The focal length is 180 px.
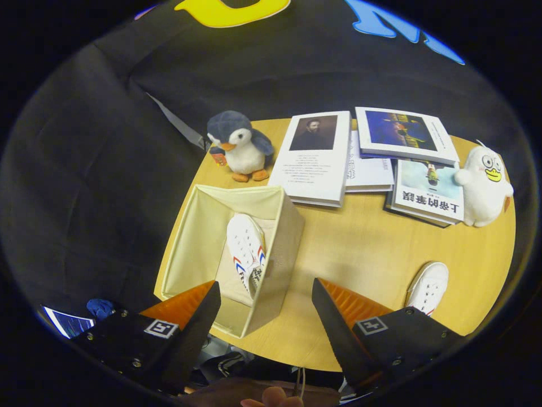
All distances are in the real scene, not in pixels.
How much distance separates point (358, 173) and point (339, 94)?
14.12 inches

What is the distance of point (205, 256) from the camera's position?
39.5cm

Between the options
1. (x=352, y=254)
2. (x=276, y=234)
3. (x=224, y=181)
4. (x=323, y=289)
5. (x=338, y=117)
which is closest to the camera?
(x=323, y=289)

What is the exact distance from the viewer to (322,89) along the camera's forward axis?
1.587ft

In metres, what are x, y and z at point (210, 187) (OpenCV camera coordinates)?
(-0.116, -0.036, 0.341)

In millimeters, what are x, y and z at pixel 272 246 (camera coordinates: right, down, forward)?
(2, 68, 252)

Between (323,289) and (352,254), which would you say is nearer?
(323,289)

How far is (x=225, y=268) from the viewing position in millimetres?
438

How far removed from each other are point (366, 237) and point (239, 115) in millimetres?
412

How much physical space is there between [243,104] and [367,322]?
32.34 inches

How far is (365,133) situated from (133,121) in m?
0.98

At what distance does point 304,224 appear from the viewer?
1.359 feet

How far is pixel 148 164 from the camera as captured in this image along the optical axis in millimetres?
795

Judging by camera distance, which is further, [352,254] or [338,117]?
[338,117]

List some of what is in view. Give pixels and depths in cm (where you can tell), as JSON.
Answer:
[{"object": "white plush duck", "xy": [483, 183]}, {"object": "plush penguin", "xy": [240, 147], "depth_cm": 42.0}, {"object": "open cream fabric storage box", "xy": [193, 249], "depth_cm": 35.9}, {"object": "round wooden table", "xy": [367, 249], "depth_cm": 34.2}]

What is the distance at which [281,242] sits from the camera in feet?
0.93

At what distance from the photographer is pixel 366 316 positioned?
0.08 meters

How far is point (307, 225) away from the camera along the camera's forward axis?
1.372 ft
